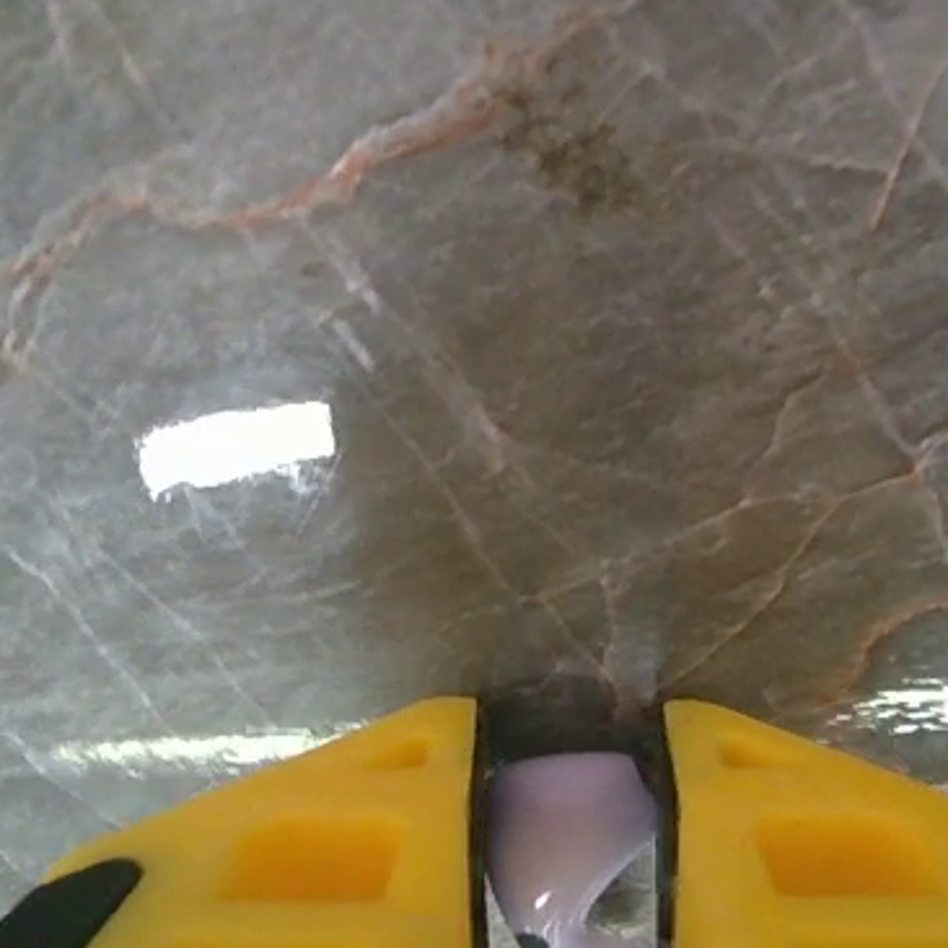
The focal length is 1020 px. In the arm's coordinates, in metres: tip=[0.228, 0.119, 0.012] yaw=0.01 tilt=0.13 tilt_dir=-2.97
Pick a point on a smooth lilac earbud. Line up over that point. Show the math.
Smooth lilac earbud: at (576, 817)
Going straight down, the gripper lands at: (581, 748)
Offset right in the picture ≈ 0.000 m
Offset up in the picture ≈ -0.002 m
Picture right, in the arm's axes = (cos(yaw), sin(yaw)) = (cos(0.01), sin(0.01)) = (1.000, 0.010)
Picture up, in the arm's axes = (-sin(yaw), cos(yaw)) = (-0.010, 1.000)
Move = offset right · picture right + offset up · picture up = 0.000 · (1.000, 0.010) + (-0.002) · (-0.010, 1.000) = (0.000, -0.002) m
Target = tip + move = (0.228, 0.119) + (0.000, -0.002) = (0.228, 0.117) m
Length of the move = √(0.000² + (-0.002)²) = 0.002 m
Lined up before moving (within 0.02 m)? 0.002 < 0.02, so yes
